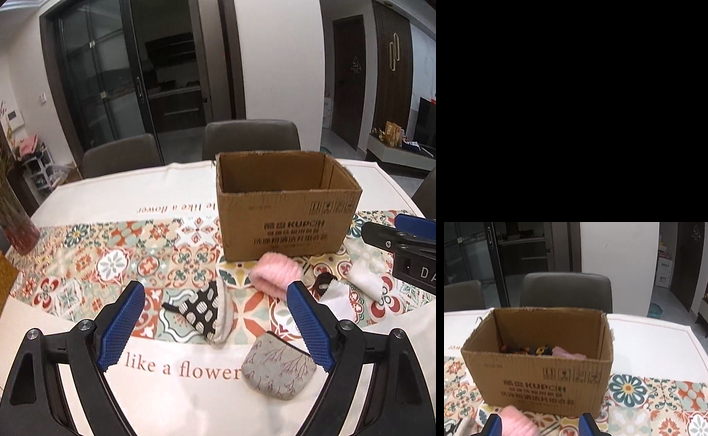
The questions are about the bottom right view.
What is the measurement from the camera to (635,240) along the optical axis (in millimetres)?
1220

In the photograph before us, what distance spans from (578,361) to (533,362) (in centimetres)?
6.1

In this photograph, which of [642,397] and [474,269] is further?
[474,269]

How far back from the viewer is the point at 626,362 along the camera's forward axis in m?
0.453

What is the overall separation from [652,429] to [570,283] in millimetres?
588

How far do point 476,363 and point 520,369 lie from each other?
0.076 metres

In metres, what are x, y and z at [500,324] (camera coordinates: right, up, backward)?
(-0.164, 0.013, -0.377)

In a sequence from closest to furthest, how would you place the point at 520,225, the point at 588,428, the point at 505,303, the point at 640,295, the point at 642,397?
the point at 588,428 < the point at 642,397 < the point at 640,295 < the point at 505,303 < the point at 520,225

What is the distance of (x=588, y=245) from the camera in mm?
1289

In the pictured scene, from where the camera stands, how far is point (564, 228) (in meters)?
1.336

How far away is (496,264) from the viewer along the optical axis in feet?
4.893

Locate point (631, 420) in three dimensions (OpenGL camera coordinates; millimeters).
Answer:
(116, -171, -315)

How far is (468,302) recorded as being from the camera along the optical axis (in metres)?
0.729

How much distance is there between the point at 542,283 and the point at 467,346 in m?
0.516

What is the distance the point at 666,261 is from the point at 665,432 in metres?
3.540

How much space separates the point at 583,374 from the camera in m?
0.243

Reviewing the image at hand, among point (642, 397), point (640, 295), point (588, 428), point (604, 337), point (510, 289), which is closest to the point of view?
point (588, 428)

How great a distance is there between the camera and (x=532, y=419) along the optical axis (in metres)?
0.306

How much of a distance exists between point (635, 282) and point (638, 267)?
0.131 meters

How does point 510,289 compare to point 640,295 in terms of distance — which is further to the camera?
point 510,289

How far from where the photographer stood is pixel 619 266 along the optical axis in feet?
4.454

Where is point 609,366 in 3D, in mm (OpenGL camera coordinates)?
(44, -47, -234)

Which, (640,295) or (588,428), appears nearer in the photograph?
(588,428)
